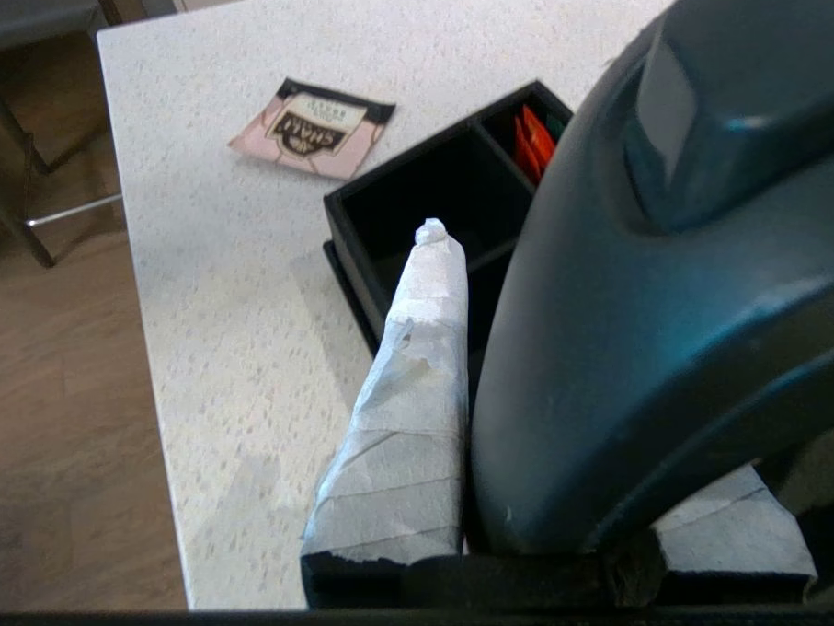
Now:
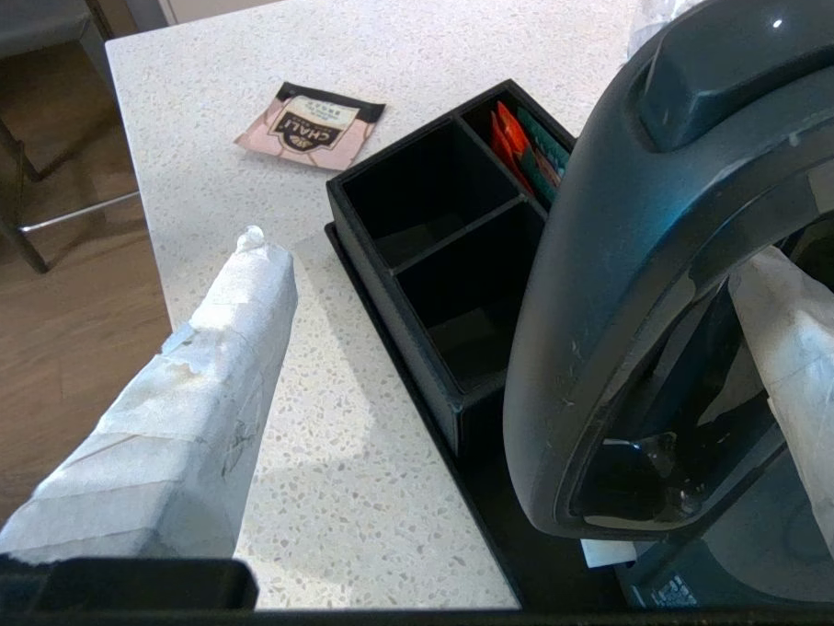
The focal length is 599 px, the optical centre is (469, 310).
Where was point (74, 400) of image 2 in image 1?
[76, 400]
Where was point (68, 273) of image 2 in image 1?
[74, 268]
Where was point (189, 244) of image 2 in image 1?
[174, 260]
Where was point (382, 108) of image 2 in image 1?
[393, 108]
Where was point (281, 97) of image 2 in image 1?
[282, 95]
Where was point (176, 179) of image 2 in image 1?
[163, 186]
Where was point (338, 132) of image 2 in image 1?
[343, 135]
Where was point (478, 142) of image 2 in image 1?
[499, 153]
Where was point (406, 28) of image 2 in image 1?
[421, 21]
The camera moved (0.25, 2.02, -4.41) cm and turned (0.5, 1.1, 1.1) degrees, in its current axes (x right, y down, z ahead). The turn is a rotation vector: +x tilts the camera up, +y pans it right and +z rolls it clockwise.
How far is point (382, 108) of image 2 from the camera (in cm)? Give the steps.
Same point in image 1: (393, 108)
Lens distortion: small
Corrected for the turn = (393, 108) rotated by (-0.5, -1.1, -1.1) degrees = (378, 115)
Parallax in y = 115 − 108 = 7 px, too small to triangulate
Estimated depth ≈ 48.2 cm
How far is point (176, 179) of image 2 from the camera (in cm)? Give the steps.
Same point in image 1: (163, 186)
Lens distortion: small
Corrected for the turn = (163, 186) rotated by (-0.5, -1.1, -1.1) degrees = (147, 196)
Parallax in x = 147 − 176 = -29 px
Pixels from centre = 147 − 469 = -322 px
Depth = (focal length × move right − pixels from centre × move ahead) / parallax = (599 × 0.25 − (-322) × (-4.41)) / (-29) = (149.75 − 1420.02) / (-29) = -1270.27 / (-29) = 43.8 cm
